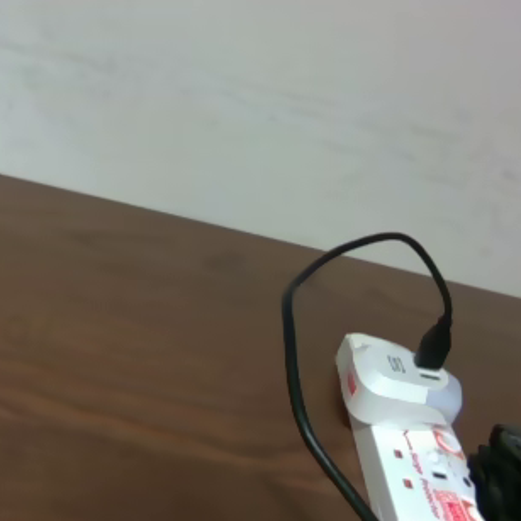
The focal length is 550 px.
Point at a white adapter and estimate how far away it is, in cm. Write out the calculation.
Position in the image: (404, 399)
Edge pixels: (364, 478), (464, 455)
Span in the image = √((464 − 364)² + (478 − 455)²) = 103 px
True span ≈ 6.4 cm
Distance from the camera = focal length × true span / span in the image = 550 × 6.4 / 103 = 34.2 cm
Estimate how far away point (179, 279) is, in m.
0.50
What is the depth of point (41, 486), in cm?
28.6
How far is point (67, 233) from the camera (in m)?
0.53
